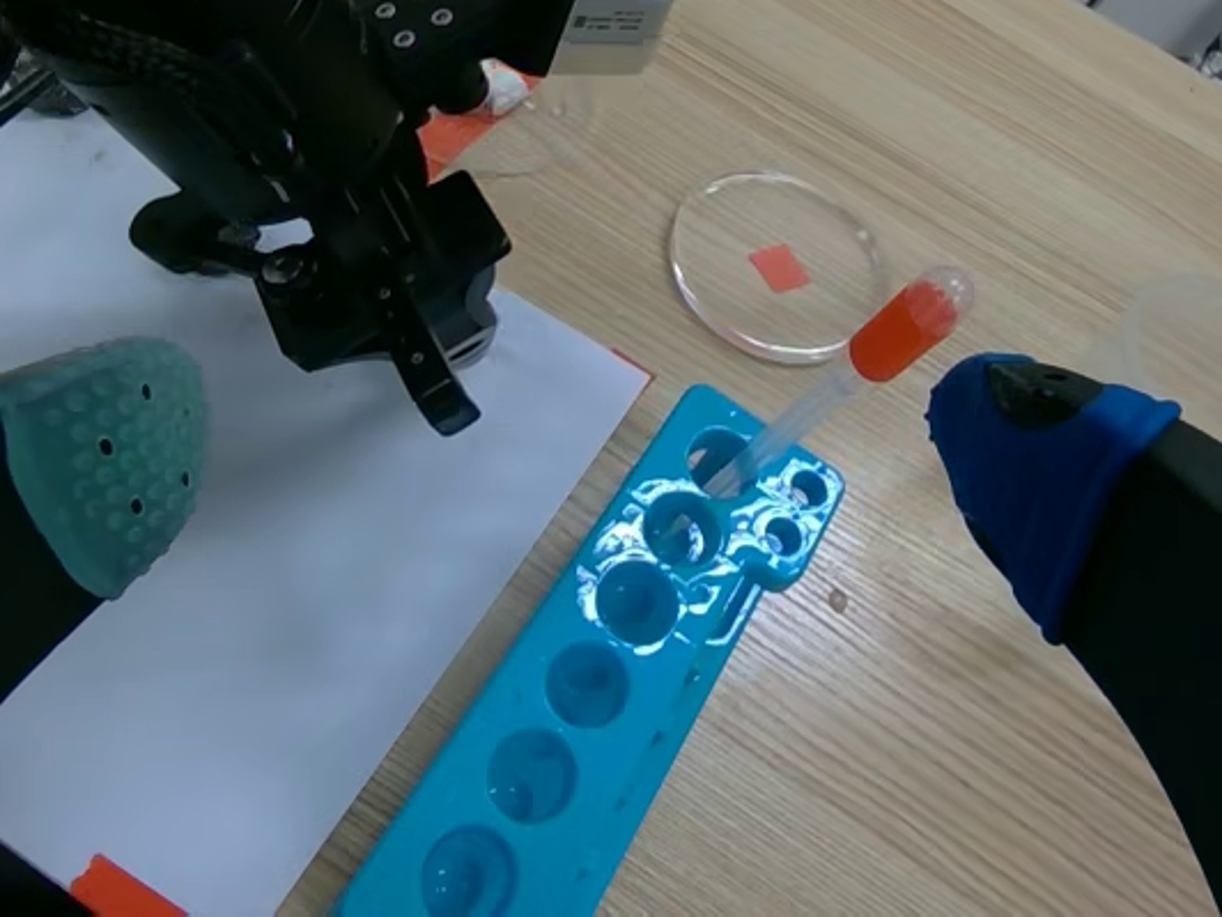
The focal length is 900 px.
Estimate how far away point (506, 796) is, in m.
0.239
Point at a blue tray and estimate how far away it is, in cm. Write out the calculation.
Pixel: (644, 607)
Edge pixels: (517, 644), (677, 752)
Size in the image = √((677 − 517)² + (752 − 644)²) = 193 px
True size ≈ 5.5 cm
Depth = focal length × true size / size in the image = 900 × 5.5 / 193 = 25.6 cm
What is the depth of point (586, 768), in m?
0.243
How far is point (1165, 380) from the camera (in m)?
0.392
